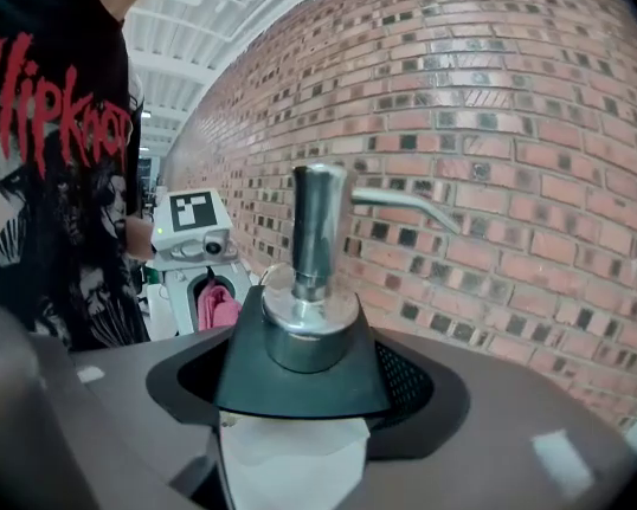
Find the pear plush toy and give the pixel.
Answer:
I can't find the pear plush toy in this picture.
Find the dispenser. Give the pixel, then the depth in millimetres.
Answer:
[303, 348], 65 mm
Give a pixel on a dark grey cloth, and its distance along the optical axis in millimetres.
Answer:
I can't find the dark grey cloth in this picture.
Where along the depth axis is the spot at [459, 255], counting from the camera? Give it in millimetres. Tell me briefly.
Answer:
Approximately 358 mm.
